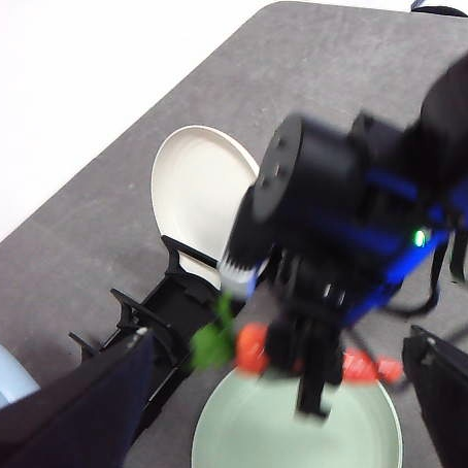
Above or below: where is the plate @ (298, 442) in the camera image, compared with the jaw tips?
In the camera image, the plate @ (298, 442) is below the jaw tips.
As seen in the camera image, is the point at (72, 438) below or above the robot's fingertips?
The point at (72, 438) appears below the robot's fingertips in the camera image.
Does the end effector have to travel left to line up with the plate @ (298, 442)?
no
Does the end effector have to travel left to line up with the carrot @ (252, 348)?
yes
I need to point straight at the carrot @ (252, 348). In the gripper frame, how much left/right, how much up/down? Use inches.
Go 0.8 inches left and 4.2 inches down.
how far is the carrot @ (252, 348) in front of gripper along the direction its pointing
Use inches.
6.4 inches forward.
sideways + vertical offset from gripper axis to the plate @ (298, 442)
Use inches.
Move 0.7 inches right and 10.4 inches down.
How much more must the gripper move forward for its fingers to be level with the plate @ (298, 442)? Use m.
Roughly 0.244 meters ahead of the tips.
